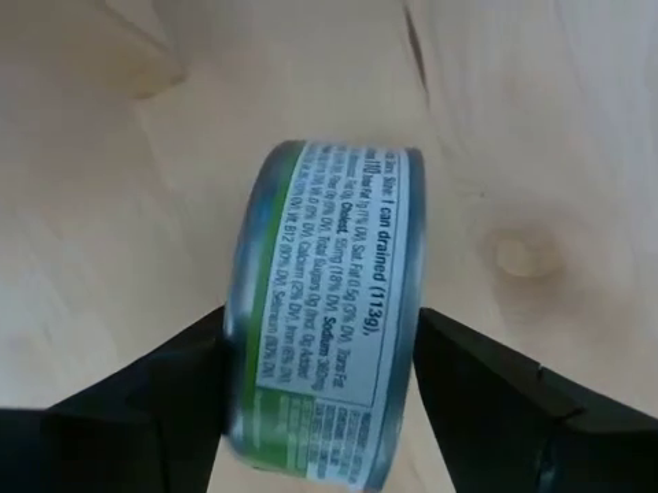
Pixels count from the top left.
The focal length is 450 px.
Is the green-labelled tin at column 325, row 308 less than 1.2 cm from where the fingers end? nope
